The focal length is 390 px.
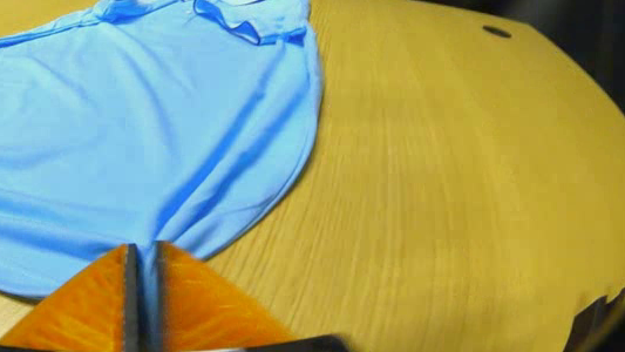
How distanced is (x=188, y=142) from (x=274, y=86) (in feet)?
0.34

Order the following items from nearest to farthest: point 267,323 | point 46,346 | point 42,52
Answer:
point 46,346, point 267,323, point 42,52

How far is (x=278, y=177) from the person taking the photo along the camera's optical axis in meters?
0.21

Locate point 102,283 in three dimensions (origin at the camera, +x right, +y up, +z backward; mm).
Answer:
(-65, -45, -110)

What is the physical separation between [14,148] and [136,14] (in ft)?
1.00

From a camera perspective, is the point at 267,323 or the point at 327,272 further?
the point at 327,272

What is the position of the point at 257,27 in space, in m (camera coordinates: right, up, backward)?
(-0.052, 0.179, -0.374)

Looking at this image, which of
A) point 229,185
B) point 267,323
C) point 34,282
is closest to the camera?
point 267,323

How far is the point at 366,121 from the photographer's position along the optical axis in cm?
27.8

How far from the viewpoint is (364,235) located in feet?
0.64

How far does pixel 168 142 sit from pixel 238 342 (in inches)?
6.38

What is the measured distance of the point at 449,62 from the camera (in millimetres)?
402

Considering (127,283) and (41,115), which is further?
(41,115)

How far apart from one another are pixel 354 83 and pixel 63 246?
266 mm

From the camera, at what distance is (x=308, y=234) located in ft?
0.62

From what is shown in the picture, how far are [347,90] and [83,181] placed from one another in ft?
0.72

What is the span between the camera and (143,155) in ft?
0.67

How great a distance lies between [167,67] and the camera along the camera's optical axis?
0.29 meters

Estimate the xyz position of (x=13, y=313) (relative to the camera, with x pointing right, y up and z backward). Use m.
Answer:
(-0.111, -0.077, -0.114)

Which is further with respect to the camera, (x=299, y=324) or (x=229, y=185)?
(x=229, y=185)

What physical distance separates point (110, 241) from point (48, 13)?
456 millimetres

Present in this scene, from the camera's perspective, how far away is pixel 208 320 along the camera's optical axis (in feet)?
0.33

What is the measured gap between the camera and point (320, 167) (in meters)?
0.23
